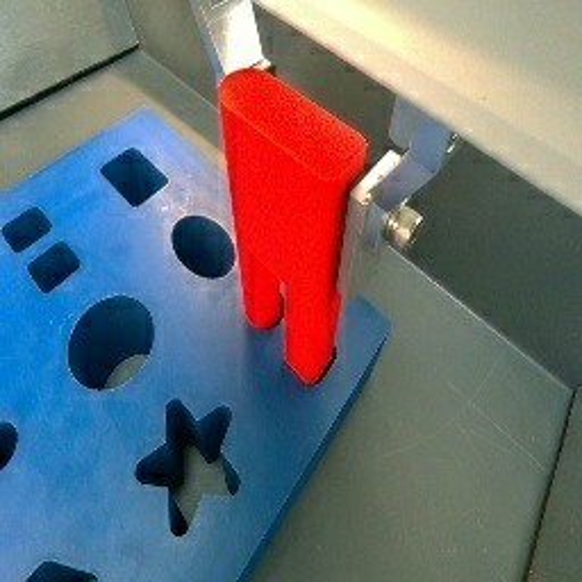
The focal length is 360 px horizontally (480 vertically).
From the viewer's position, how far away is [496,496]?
0.209m

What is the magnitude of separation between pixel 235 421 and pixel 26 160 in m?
0.287

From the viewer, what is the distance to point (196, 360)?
183 mm

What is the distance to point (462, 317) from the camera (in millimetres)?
268

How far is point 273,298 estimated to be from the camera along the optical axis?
17.9cm

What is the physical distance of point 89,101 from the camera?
361 millimetres

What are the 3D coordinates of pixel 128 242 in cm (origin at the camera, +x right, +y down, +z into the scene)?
(-9.5, -2.2, 21.5)

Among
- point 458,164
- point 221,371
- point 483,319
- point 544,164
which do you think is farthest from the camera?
point 483,319

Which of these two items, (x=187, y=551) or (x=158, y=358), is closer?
(x=187, y=551)

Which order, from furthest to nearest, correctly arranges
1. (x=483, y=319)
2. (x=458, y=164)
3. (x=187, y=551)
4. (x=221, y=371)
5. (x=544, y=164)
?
(x=483, y=319) → (x=458, y=164) → (x=221, y=371) → (x=187, y=551) → (x=544, y=164)

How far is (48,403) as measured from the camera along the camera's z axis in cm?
16.7

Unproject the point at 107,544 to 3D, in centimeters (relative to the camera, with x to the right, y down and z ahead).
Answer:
(-7.1, 7.7, 14.2)

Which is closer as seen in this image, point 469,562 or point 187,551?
point 187,551

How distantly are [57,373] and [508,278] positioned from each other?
11.10 inches

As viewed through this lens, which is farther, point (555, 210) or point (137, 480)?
point (555, 210)

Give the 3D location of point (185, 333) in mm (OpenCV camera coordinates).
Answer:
(-53, 17, 189)

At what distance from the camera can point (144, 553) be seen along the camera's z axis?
0.464 feet

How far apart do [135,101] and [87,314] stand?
239mm

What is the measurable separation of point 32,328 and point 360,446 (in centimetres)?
19.1

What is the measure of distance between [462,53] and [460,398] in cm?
21.0

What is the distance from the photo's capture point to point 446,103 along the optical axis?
7.1 centimetres

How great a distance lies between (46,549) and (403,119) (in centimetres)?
17.5

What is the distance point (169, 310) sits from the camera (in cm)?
19.5
